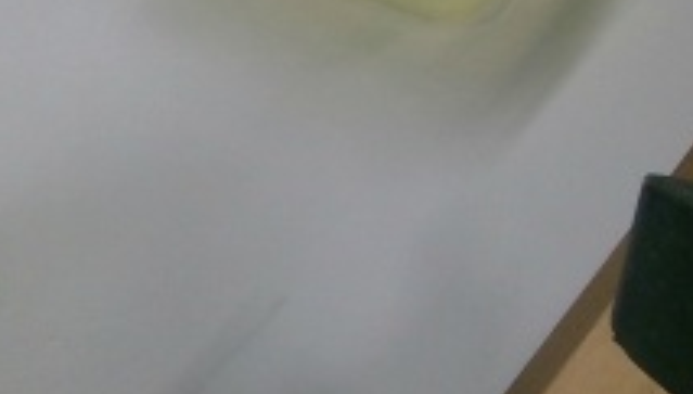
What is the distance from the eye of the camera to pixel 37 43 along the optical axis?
184 mm

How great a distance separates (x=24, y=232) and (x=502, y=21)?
0.14 metres

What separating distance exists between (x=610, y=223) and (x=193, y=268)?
0.09 metres

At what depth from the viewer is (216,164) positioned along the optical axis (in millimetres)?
166

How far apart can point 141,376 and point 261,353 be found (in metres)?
0.02

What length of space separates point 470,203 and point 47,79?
0.365 ft

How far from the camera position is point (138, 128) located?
170 mm

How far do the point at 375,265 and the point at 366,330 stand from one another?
15mm

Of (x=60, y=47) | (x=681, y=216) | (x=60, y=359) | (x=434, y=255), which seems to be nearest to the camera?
(x=681, y=216)

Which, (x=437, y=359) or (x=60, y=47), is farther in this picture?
(x=60, y=47)

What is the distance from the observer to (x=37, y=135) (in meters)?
0.17

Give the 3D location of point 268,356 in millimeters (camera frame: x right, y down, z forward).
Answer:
(-16, 32, 140)

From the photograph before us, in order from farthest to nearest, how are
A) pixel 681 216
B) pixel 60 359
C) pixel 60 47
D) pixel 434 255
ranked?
pixel 60 47, pixel 434 255, pixel 60 359, pixel 681 216

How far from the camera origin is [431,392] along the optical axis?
139mm

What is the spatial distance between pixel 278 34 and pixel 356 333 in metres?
0.09

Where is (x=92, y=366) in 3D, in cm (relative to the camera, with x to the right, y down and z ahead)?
(-5.1, 3.4, 13.5)

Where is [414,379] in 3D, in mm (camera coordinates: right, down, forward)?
(13, 36, 140)

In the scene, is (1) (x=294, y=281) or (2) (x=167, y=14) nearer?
(1) (x=294, y=281)

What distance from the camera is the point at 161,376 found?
0.444 feet

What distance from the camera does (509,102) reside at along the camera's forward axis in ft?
0.60

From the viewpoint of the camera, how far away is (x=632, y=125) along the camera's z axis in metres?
0.18

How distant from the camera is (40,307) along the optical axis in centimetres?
14.1

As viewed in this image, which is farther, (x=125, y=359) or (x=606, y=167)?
(x=606, y=167)
